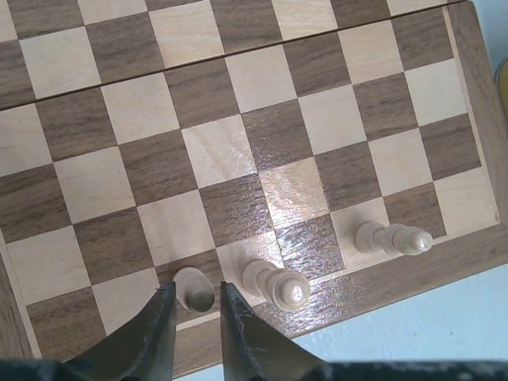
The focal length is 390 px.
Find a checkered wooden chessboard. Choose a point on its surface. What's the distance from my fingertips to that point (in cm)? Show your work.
Where the fingertips would meet: pixel (197, 281), depth: about 14.9 cm
Checkered wooden chessboard: pixel (214, 165), depth: about 18.7 cm
Forward = object depth - fingertip depth = 18.7 - 14.9 = 3.8 cm
Right of the fingertips: about 0.8 cm
Down from the fingertips: about -5.1 cm
Distance = sqrt(forward^2 + right^2 + down^2) = sqrt(3.8^2 + 0.8^2 + (-5.1)^2) = 6.4 cm
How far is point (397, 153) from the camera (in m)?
0.200
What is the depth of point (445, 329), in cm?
23.2
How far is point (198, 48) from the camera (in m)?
0.185
